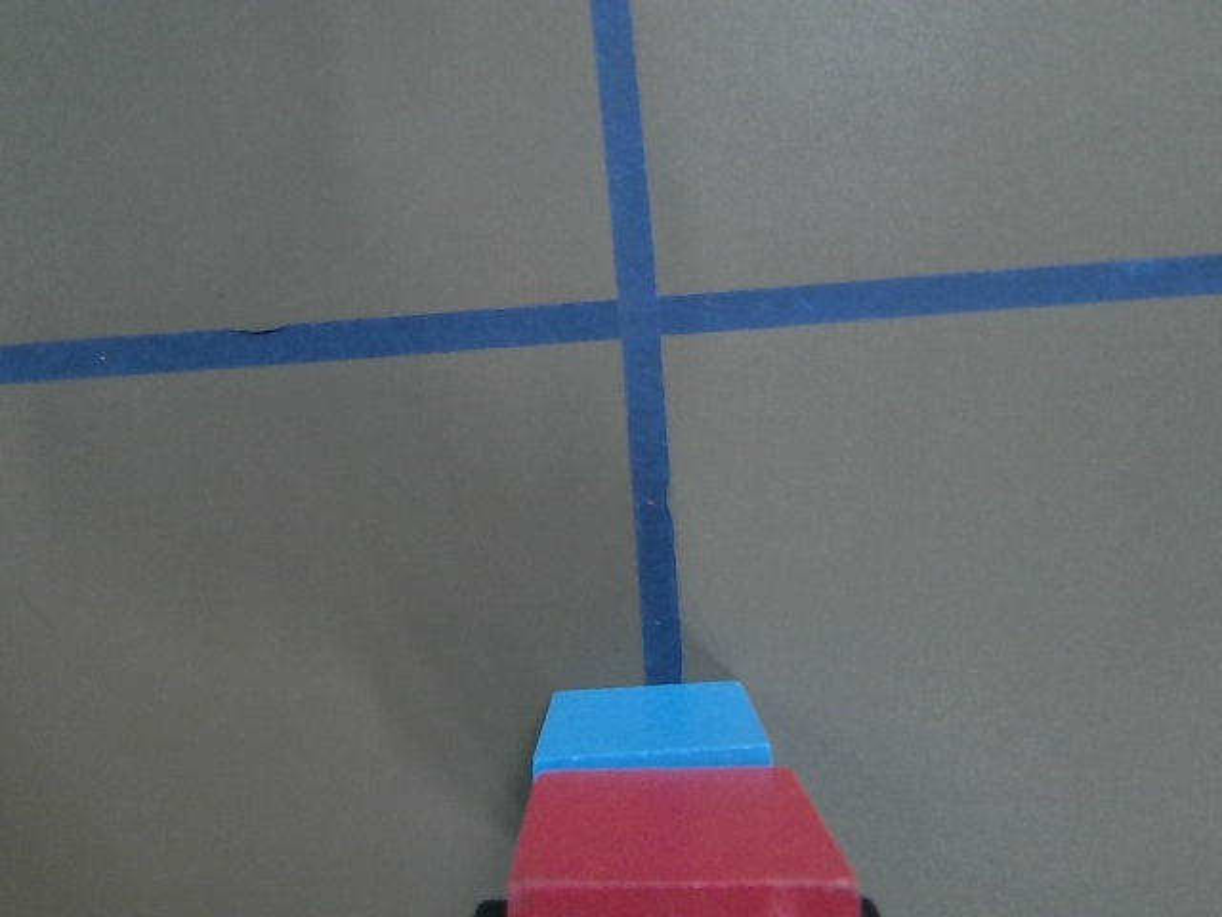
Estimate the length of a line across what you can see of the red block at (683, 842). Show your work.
True size ≈ 4.9 cm
Edge pixels: (520, 842), (835, 842)
Size in the image = 835 - 520 = 315 px
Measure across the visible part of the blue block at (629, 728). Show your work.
True size ≈ 4.7 cm
Edge pixels: (541, 733), (760, 722)
Size in the image = √((760 - 541)² + (733 - 722)²) = 219 px
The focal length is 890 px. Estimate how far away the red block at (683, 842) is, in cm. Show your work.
Depth = focal length × true size / size in the image = 890 × 4.9 / 315 = 13.8 cm
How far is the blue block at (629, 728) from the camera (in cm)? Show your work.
Depth = focal length × true size / size in the image = 890 × 4.7 / 219 = 19.1 cm
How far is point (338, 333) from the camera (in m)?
0.223
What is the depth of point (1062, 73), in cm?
21.9
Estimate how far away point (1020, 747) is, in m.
0.223
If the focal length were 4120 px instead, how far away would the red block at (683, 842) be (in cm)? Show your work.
Depth = focal length × true size / size in the image = 4120 × 4.9 / 315 = 64.1 cm
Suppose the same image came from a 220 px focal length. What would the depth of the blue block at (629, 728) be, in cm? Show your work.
Depth = focal length × true size / size in the image = 220 × 4.7 / 219 = 4.7 cm
